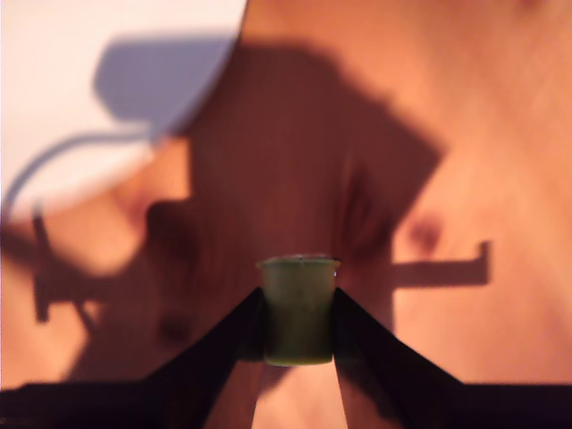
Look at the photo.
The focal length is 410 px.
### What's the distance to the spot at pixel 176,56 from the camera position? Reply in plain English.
Around 15.4 centimetres.

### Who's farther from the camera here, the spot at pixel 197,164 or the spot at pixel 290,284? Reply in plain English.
The spot at pixel 197,164, by depth.

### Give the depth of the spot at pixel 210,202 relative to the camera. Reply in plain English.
Maybe 16.5 centimetres.

